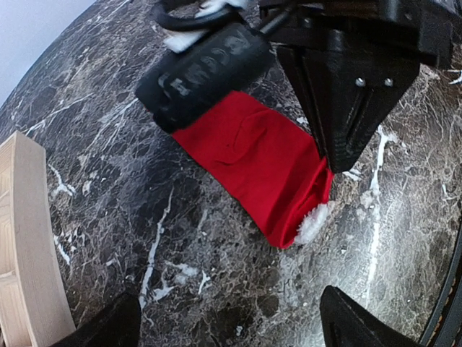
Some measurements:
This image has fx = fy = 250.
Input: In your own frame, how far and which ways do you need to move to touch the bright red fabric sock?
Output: 28 millimeters to the right, 17 millimeters up and 120 millimeters forward to reach the bright red fabric sock.
